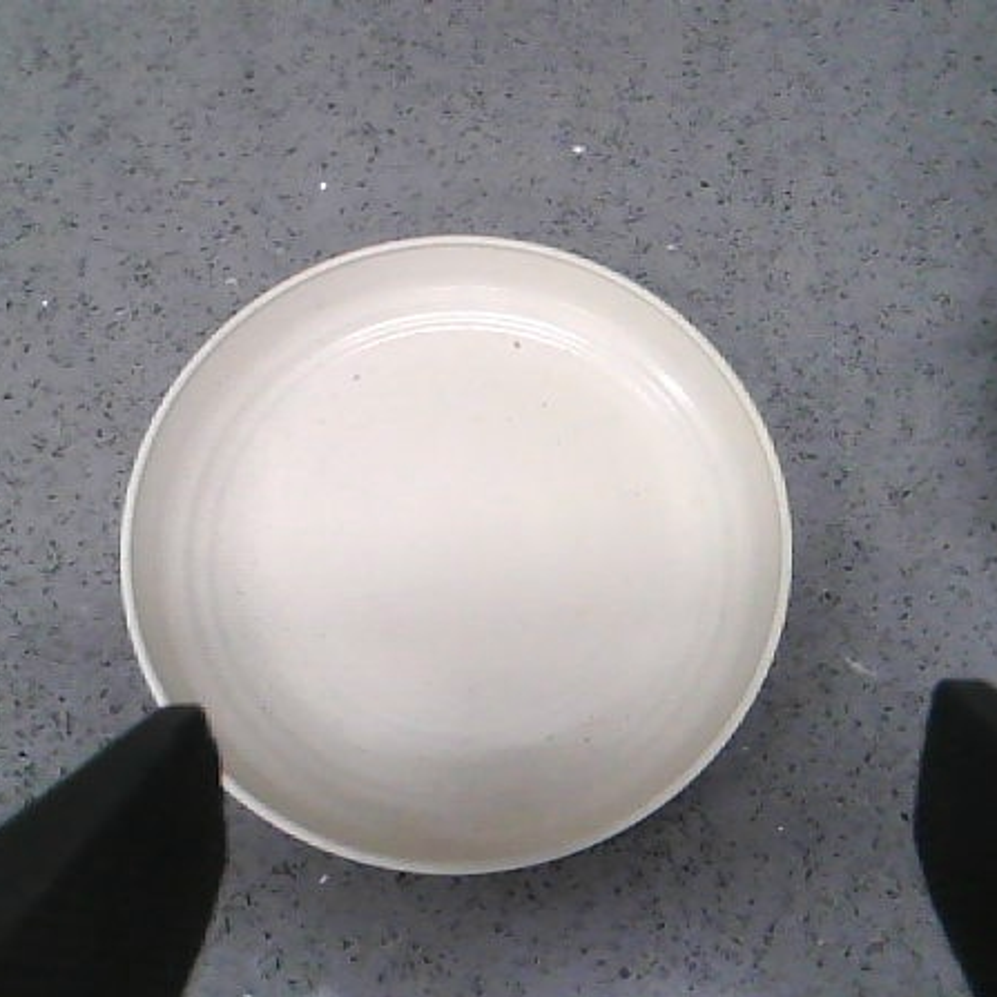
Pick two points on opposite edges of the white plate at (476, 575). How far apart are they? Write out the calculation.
Physical size ≈ 19.7 cm
Edges: (257, 299), (658, 804)
Size in the image = √((658 − 257)² + (804 − 299)²) = 645 px
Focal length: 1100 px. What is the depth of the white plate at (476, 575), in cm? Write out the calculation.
Depth = focal length × physical size ÷ size in the image = 1100 × 19.7 ÷ 645 = 33.6 cm
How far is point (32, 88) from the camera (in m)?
0.408
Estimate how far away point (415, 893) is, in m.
0.318
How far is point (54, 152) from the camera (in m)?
0.399
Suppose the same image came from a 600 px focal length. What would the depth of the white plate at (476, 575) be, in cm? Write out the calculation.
Depth = focal length × physical size ÷ size in the image = 600 × 19.7 ÷ 645 = 18.3 cm
